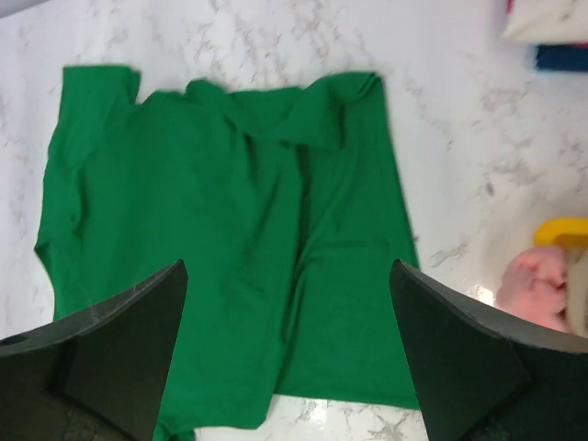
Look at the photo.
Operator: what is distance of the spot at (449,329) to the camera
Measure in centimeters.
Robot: 9.4 cm
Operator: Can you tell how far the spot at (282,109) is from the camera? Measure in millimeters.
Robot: 403 mm
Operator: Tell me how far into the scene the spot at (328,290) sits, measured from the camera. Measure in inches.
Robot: 15.1 in
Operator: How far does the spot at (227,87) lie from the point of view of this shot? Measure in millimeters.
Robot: 451 mm
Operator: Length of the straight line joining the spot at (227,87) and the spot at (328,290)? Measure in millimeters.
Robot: 279 mm
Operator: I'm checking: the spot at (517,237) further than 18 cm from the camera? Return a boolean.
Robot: true
